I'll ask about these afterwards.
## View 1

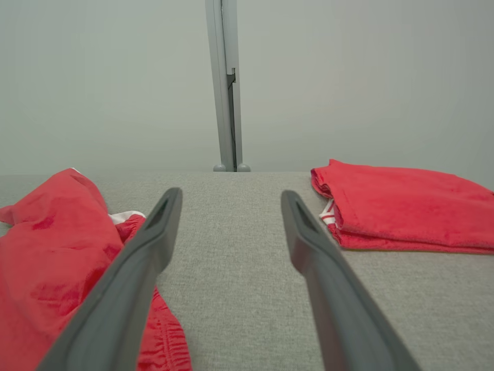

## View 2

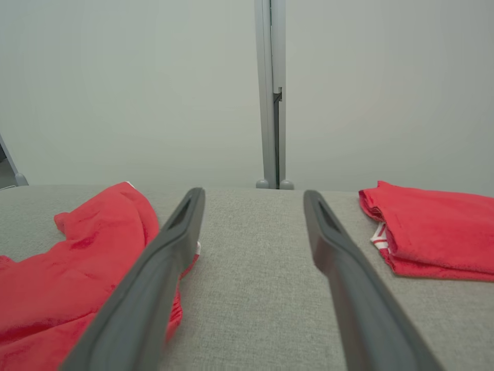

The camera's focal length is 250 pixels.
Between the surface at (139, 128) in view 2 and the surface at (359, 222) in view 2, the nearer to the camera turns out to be the surface at (359, 222) in view 2.
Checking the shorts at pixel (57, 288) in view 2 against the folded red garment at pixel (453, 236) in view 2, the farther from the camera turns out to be the folded red garment.
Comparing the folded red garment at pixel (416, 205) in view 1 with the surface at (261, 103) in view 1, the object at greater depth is the surface at (261, 103) in view 1.
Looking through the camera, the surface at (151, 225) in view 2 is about 29.5 centimetres away.
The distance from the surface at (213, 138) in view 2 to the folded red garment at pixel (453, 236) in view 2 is 59.5 centimetres.
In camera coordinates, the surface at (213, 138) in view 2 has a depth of 72.2 centimetres.
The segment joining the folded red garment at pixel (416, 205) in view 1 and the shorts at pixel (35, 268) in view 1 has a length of 36.8 centimetres.
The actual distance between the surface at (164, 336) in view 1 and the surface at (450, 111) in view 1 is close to 75.4 centimetres.
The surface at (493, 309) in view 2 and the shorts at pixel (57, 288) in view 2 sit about 37.9 centimetres from each other.
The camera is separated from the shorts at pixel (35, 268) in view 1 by 18.8 centimetres.
